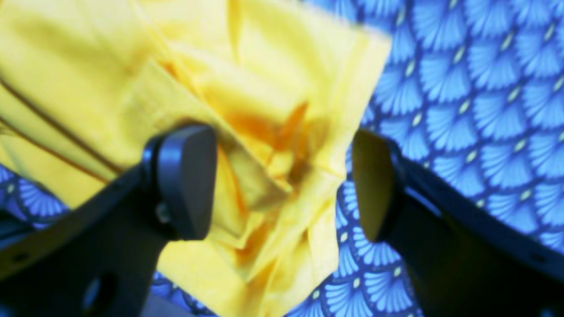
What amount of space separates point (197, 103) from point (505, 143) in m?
0.169

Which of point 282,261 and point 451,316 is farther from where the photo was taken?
point 282,261

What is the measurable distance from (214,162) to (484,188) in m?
0.155

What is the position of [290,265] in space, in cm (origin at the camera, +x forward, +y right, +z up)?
(15.7, 0.5, -6.2)

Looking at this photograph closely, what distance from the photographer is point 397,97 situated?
0.506ft

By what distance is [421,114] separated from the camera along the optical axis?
0.155 m

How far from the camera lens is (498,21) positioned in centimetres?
15.0

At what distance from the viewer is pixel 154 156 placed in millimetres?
74

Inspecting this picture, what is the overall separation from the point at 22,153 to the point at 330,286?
0.656 ft

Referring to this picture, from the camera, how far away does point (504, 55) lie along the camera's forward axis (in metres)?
0.151

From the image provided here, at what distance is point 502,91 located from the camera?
0.502ft

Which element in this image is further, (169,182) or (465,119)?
(465,119)

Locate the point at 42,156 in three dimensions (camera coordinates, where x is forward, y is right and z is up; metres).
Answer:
(0.156, -0.138, 0.001)

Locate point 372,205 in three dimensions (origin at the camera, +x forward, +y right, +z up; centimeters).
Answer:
(8.7, 2.9, -1.5)

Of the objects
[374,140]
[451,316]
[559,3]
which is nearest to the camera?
[451,316]

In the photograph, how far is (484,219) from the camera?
0.199 ft

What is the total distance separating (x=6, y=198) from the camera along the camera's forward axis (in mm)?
164

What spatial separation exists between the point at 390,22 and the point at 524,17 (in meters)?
0.074

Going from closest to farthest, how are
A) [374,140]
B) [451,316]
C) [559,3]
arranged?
[451,316] < [374,140] < [559,3]

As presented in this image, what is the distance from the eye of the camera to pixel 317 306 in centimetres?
16.5

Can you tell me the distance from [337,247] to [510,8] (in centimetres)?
16.5

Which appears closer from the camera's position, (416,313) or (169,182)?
(169,182)
